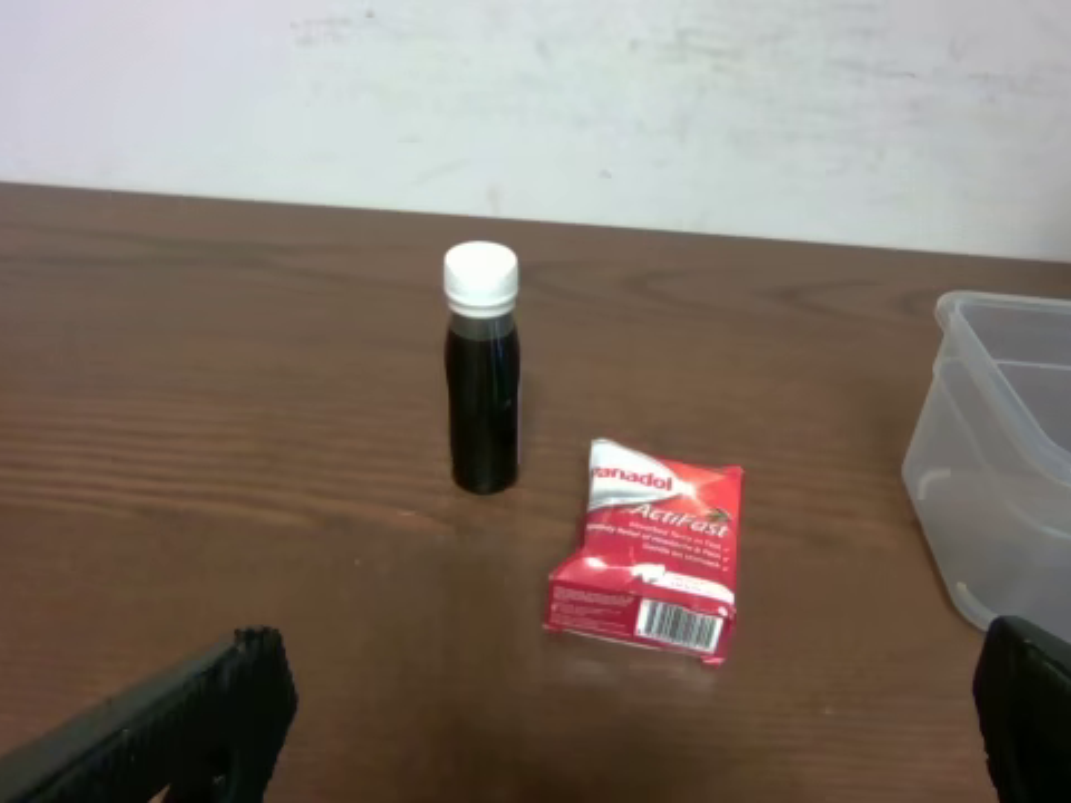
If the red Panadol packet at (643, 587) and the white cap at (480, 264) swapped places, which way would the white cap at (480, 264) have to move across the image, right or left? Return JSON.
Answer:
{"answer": "right"}
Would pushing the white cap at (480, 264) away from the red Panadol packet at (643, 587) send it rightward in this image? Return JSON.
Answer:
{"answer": "no"}
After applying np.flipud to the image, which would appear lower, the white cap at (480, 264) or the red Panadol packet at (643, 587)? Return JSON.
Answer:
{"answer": "the white cap"}
